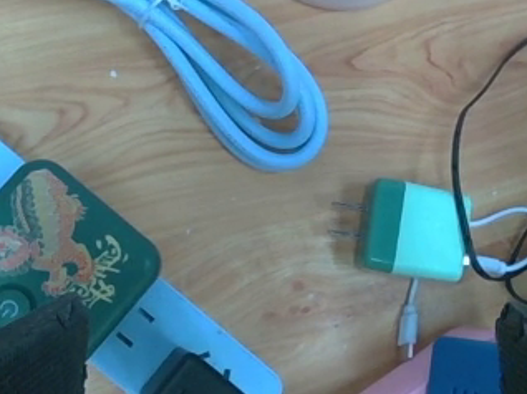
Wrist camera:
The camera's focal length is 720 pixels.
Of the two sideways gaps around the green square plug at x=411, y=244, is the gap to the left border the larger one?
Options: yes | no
yes
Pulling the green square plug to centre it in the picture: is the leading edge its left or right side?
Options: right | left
left
